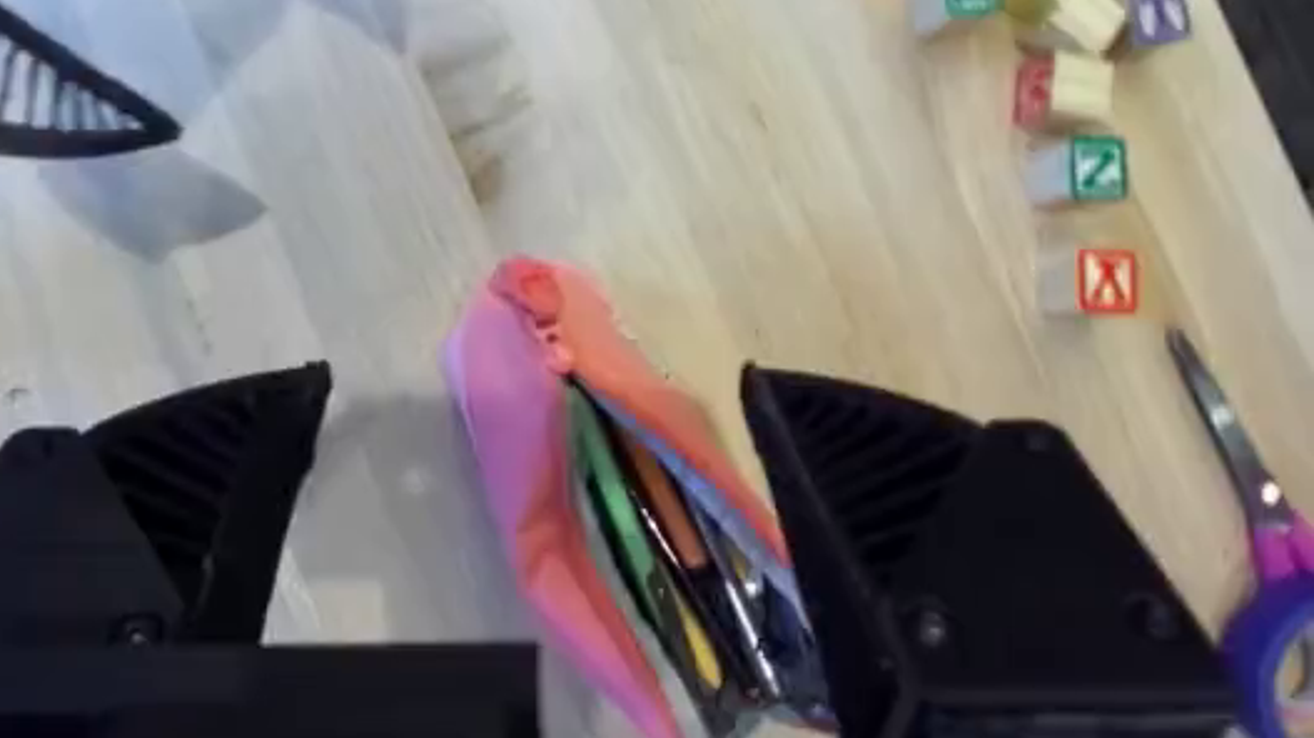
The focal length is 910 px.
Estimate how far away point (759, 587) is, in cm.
38.7
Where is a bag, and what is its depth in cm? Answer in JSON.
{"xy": [642, 532], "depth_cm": 38.0}
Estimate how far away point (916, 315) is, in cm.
45.1
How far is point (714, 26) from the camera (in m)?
0.452
